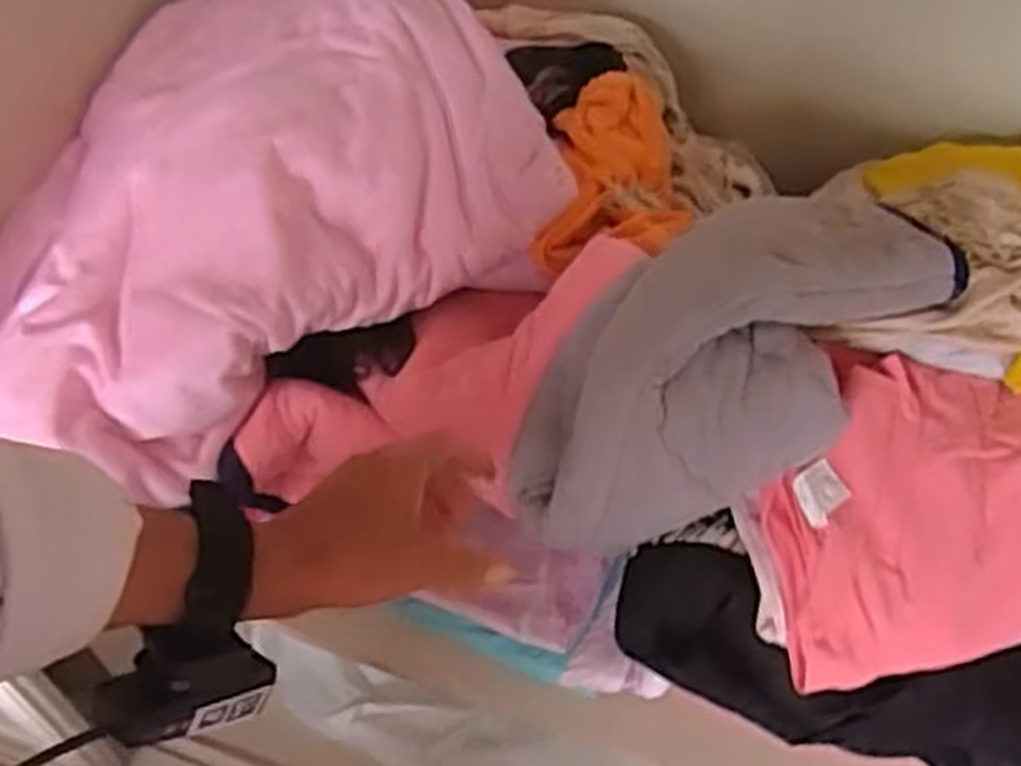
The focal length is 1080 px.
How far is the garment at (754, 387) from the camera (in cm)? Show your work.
Endpoints: (518, 517), (926, 232)
Actual span ≈ 31.1 cm
Apparent span = √((926 − 518)² + (517 − 232)²) = 498 px
Depth = focal length × actual span ÷ apparent span = 1080 × 31.1 ÷ 498 = 67.4 cm
